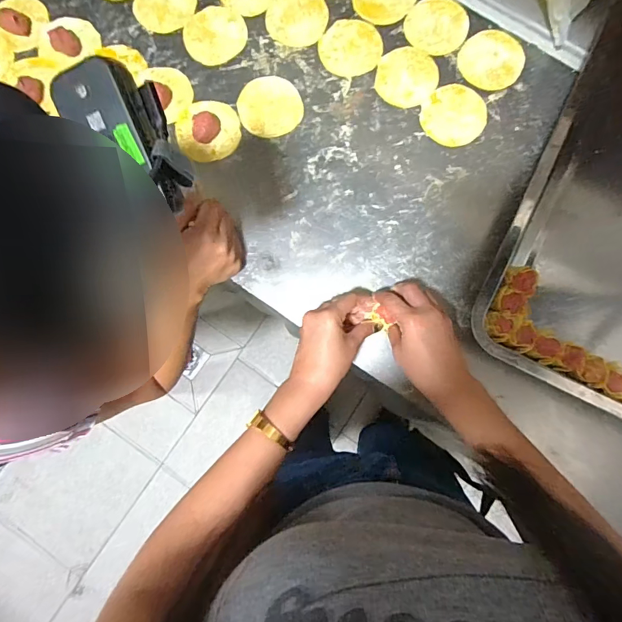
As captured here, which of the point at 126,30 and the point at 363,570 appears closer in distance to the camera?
the point at 363,570

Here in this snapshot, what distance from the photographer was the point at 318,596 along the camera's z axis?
18.4 cm

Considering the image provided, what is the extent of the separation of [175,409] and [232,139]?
0.981 meters

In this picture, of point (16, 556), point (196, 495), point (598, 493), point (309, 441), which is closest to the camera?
point (196, 495)

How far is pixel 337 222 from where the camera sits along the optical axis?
20.37 inches

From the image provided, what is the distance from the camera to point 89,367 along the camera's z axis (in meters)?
0.478

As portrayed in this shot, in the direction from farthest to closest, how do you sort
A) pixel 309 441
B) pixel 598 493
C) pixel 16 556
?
pixel 16 556 → pixel 309 441 → pixel 598 493

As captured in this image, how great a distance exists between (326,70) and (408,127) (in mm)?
134

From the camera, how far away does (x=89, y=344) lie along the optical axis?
473mm

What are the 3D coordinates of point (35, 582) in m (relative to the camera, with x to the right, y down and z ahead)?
(-0.866, 0.849, 1.372)

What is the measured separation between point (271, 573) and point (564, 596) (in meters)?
0.131

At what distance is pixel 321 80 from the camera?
534 millimetres

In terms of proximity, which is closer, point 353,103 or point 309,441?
point 353,103

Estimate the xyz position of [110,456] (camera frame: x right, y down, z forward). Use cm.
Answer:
(-61.2, 44.1, 130.5)

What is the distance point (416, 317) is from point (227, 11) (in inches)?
19.14

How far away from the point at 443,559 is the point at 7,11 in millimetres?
772

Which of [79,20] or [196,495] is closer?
[196,495]

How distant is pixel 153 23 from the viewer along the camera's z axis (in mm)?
546

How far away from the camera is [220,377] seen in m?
1.345

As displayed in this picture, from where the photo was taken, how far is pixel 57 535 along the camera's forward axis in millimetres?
1340

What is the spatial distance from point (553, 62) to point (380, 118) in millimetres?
244

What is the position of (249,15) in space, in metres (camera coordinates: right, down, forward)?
(-0.083, -0.402, 0.545)

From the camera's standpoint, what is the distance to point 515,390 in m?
0.501
